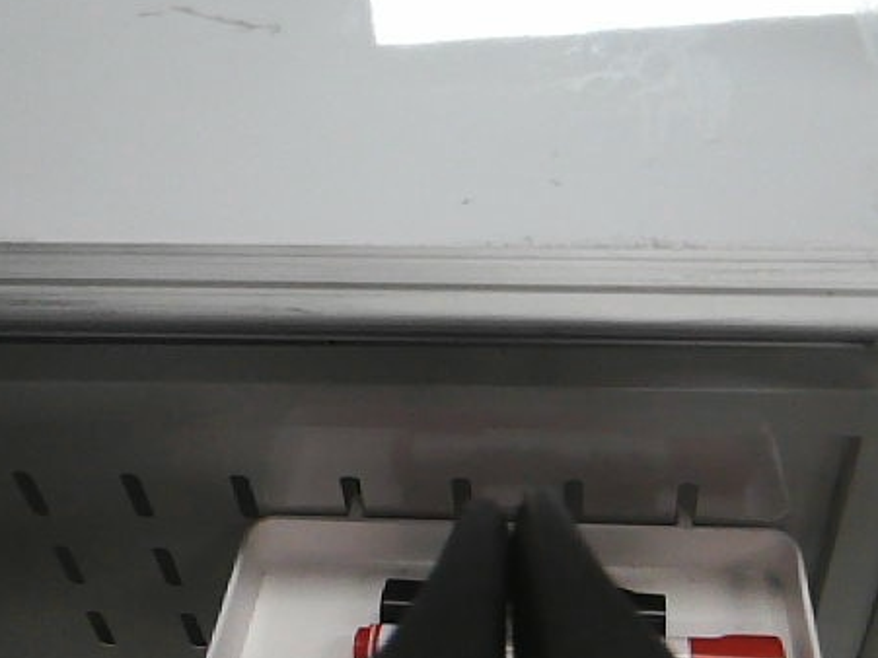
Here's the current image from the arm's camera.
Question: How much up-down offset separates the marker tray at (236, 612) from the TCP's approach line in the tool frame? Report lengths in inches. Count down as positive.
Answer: 5.6

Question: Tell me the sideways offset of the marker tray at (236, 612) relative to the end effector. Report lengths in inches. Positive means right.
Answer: -3.7

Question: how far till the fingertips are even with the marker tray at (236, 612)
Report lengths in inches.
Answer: 6.8

